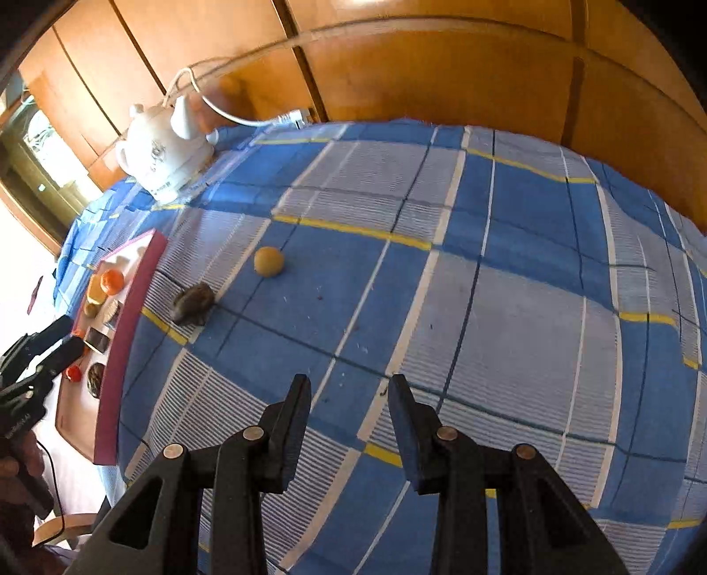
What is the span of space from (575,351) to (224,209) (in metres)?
0.382

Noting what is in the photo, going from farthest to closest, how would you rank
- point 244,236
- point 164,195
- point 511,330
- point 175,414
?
point 164,195 > point 244,236 > point 175,414 > point 511,330

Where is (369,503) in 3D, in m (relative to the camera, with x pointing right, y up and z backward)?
(0.013, -0.116, -0.132)

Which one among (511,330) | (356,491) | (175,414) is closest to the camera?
(356,491)

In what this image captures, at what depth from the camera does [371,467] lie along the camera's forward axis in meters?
0.143

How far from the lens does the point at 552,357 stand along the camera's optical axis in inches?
5.69

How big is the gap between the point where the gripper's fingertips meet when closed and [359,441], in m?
0.051

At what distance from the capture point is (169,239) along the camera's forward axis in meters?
0.288

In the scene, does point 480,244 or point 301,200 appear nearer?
point 480,244

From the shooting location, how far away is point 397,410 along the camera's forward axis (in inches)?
3.83

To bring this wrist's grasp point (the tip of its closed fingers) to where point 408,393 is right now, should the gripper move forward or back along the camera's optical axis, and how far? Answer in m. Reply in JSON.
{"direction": "back", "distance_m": 0.028}

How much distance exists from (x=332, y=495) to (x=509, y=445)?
0.371 ft

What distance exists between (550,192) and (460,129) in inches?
5.80

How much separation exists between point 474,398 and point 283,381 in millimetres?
129

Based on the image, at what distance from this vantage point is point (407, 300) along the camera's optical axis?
19.1 centimetres

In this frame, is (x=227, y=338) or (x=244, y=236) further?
(x=244, y=236)

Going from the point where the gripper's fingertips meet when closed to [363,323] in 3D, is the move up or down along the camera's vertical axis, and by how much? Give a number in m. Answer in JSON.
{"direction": "up", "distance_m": 0.026}

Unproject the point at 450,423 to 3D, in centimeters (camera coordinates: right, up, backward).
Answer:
(6.1, -6.9, -14.5)

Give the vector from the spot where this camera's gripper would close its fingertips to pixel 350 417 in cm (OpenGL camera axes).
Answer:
(0.1, -3.2, -3.3)

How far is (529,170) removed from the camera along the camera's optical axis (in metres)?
0.221

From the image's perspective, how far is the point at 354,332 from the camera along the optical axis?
0.190m

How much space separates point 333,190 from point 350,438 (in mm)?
232

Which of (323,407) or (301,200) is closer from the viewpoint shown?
(323,407)

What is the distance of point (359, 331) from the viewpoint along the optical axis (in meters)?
0.189

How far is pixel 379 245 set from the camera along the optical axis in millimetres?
218

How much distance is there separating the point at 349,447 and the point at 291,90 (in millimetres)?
493

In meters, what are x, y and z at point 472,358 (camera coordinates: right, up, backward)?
(0.080, -0.032, -0.160)
